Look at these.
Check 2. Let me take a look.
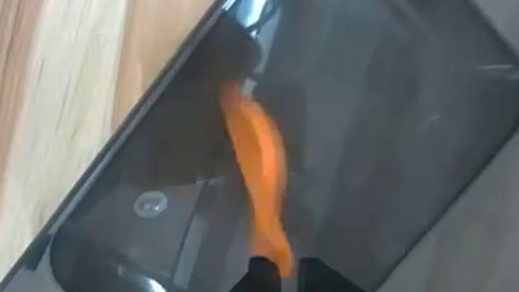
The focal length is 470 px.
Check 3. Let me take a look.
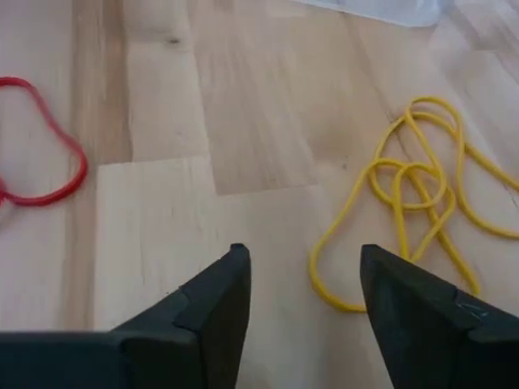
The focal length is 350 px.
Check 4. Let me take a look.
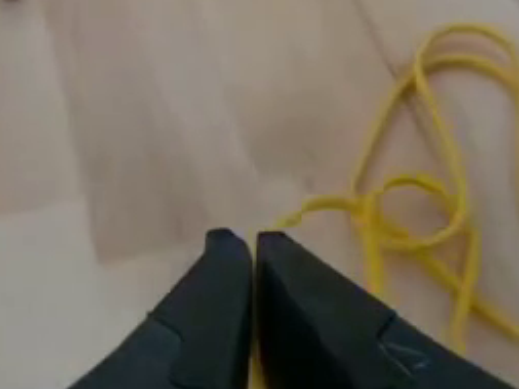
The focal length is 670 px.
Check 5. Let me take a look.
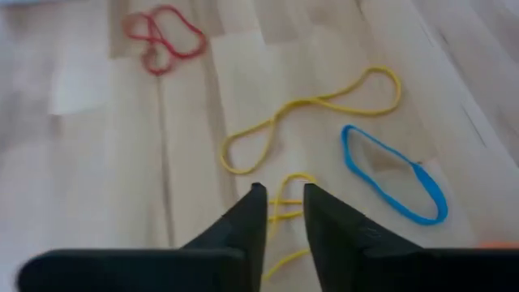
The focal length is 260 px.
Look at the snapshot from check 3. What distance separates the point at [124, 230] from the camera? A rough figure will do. around 5 in
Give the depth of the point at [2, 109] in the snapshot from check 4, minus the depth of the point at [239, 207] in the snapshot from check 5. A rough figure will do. 4 in
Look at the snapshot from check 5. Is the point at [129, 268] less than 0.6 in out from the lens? no
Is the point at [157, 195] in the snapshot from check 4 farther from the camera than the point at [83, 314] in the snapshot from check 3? yes
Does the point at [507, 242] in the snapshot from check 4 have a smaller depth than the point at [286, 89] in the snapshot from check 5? yes
